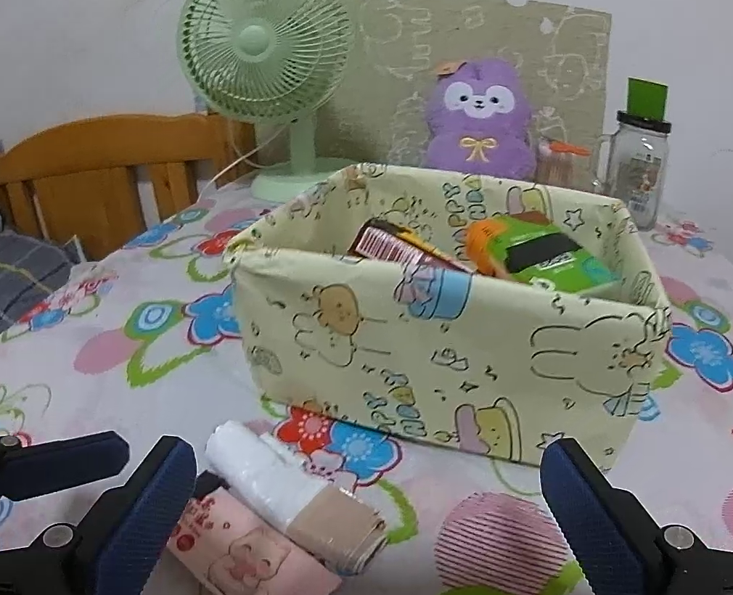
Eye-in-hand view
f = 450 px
Looking through the camera, pixel 314,309 is about 19.0 cm away.
Seen from the camera, pixel 585,312 lies at a depth of 14.8 cm.
The vector from pixel 459,579 to pixel 151,218 has a length of 90.9 cm.
The estimated distance from pixel 574,453 to pixel 585,312 is 6.6 cm.
Looking at pixel 58,214 and pixel 422,405, the one further back is pixel 58,214.
Along the camera's viewing axis, pixel 574,453 is 9.8 cm out.
Relative to the camera, pixel 151,218 sits at a depth of 86.1 cm.
The depth of pixel 459,579 is 15.2 cm.
